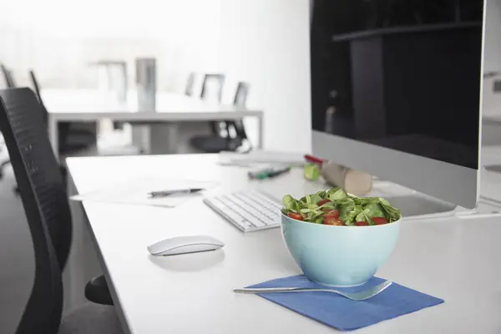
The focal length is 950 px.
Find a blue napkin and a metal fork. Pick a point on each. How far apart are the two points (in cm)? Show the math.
Blue napkin: at (345, 306), depth: about 110.0 cm
Metal fork: at (308, 289), depth: about 114.2 cm
Gap across the image: about 4.3 cm
Depth gap = 114.2 - 110.0 = 4.2 cm
Straight-line distance = sqrt(gap across the image^2 + depth gap^2) = sqrt(4.3^2 + 4.2^2) = 6.0 cm
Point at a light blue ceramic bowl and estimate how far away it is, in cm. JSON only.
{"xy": [339, 250], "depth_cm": 113.2}
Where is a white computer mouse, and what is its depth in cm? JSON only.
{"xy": [184, 245], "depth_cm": 128.2}
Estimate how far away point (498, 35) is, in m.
1.721
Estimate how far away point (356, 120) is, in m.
1.711
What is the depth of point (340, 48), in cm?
182.0
